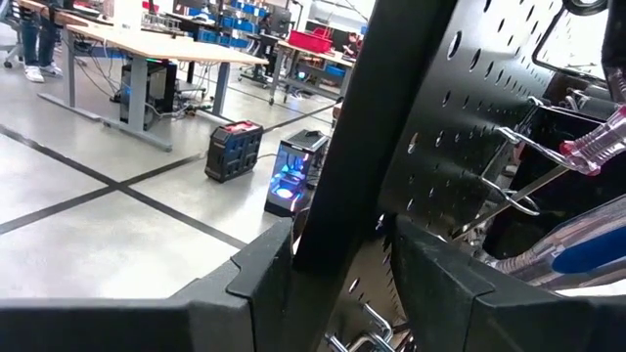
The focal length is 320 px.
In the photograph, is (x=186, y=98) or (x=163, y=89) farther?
(x=186, y=98)

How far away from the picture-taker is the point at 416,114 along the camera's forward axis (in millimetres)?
85

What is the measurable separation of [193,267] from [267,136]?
2.024m

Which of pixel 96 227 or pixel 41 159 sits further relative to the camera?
pixel 41 159

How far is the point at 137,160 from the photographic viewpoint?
2.223 m

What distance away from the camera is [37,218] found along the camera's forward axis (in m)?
1.497

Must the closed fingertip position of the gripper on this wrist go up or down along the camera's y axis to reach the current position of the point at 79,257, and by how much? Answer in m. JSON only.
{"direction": "down", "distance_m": 0.325}

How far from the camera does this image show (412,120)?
0.084m

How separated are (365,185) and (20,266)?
1.705m

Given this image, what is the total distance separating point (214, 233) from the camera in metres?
1.771

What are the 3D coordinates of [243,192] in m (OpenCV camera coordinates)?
(-0.508, 0.094, 2.242)

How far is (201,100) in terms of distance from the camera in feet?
11.949

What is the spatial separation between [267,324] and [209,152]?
7.395 ft

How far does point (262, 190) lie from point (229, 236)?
2.037 feet

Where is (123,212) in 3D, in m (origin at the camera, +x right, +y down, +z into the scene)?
(-1.036, 0.183, 1.704)

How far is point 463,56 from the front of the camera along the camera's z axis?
0.094 meters

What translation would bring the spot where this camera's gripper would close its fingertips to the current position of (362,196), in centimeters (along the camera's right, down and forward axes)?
(0.3, -1.4, -2.1)

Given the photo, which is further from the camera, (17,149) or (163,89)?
(163,89)

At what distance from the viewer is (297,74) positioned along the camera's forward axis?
15.067 ft

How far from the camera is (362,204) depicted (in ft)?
0.291

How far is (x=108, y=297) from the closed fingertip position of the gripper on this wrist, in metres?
1.475

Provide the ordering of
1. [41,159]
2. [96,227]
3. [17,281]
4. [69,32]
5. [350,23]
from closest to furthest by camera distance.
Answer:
[17,281] < [96,227] < [41,159] < [69,32] < [350,23]

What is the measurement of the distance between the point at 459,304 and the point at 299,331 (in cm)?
5.9

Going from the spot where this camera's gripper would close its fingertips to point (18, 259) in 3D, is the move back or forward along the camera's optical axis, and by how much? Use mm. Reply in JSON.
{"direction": "forward", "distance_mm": 1169}

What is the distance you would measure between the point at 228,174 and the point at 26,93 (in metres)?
2.017

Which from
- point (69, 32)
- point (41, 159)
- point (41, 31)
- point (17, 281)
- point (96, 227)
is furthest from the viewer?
point (41, 31)

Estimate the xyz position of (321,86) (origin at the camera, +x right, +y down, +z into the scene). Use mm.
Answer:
(93, -1373, 4722)
